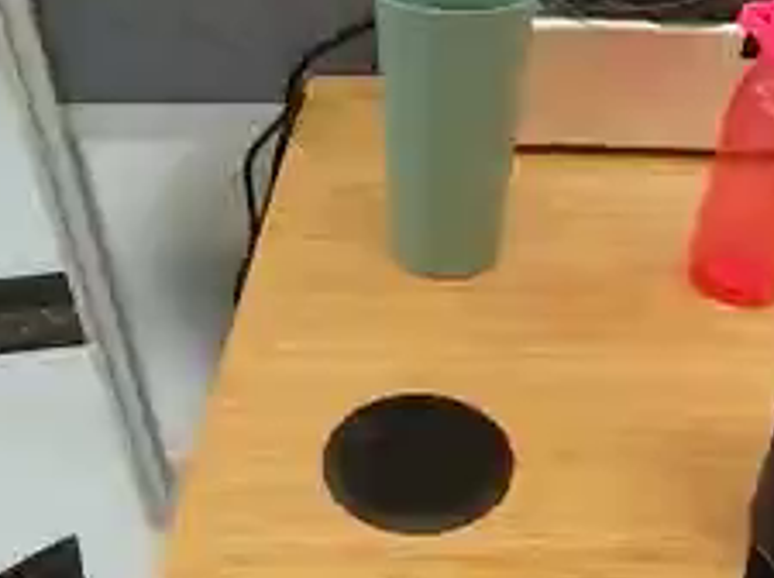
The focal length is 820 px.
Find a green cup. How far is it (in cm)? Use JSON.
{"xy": [448, 15], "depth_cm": 40.5}
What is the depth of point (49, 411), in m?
1.421
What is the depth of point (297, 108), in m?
0.716
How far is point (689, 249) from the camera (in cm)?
52.0
